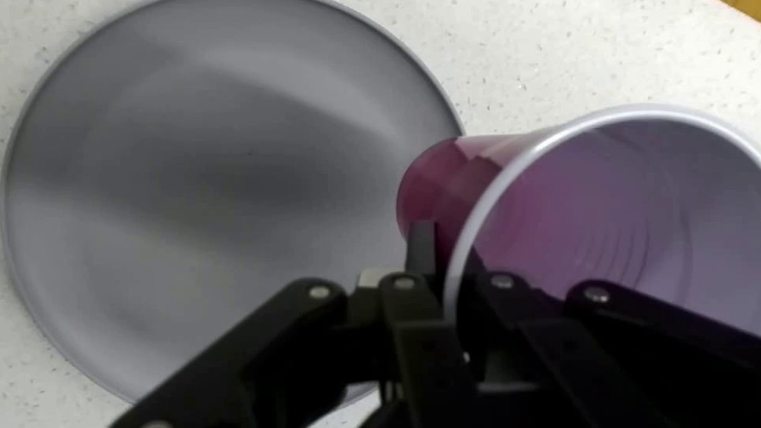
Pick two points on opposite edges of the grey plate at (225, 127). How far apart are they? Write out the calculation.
Physical size ≈ 25.2 cm
Edges: (10, 268), (415, 59)
Apparent size = √((415 − 10)² + (268 − 59)²) = 456 px
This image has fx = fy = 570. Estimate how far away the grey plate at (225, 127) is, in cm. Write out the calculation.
Depth = focal length × physical size ÷ apparent size = 570 × 25.2 ÷ 456 = 31.5 cm
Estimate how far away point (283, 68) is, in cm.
30.8
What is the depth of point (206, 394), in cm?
9.1
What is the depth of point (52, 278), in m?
0.330
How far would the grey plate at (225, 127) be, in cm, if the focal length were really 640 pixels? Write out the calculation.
Depth = focal length × physical size ÷ apparent size = 640 × 25.2 ÷ 456 = 35.4 cm
